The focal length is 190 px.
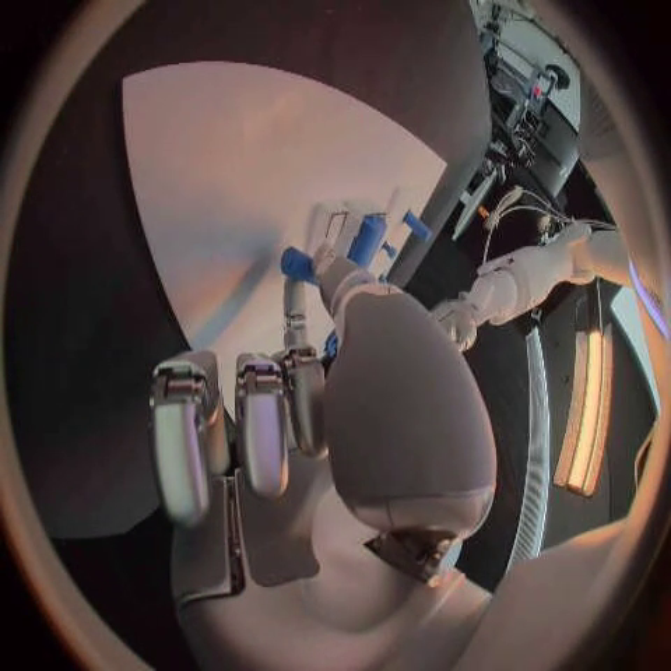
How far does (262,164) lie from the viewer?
0.270 ft

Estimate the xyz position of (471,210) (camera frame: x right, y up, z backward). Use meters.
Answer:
(1.147, 0.811, -1.142)

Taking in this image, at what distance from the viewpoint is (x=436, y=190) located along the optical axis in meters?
0.296

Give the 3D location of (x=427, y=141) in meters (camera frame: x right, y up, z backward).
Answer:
(0.118, 0.189, -0.165)

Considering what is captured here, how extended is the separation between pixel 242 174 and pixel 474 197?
1.734m

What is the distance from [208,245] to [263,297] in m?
0.067

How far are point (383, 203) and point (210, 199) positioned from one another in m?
0.184

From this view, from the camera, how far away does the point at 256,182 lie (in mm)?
87

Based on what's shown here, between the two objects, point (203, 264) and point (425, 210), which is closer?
point (203, 264)

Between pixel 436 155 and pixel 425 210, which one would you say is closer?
pixel 436 155

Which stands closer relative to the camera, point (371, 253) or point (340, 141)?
point (340, 141)

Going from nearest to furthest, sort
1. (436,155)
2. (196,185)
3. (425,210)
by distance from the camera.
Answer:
(196,185) → (436,155) → (425,210)

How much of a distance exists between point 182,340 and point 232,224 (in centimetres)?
7.7

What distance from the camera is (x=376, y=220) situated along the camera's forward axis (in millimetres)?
160

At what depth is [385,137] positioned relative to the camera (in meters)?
0.125

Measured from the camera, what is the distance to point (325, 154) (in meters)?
0.104

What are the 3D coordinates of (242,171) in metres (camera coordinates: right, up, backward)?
(-0.046, 0.068, -0.077)

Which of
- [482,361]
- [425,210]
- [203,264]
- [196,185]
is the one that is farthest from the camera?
[482,361]

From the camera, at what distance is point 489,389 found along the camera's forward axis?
117.9cm

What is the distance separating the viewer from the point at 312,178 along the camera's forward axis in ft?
0.366

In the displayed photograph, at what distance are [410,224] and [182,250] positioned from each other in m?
0.272

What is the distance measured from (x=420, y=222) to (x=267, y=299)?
22.5cm

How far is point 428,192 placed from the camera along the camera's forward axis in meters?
0.266
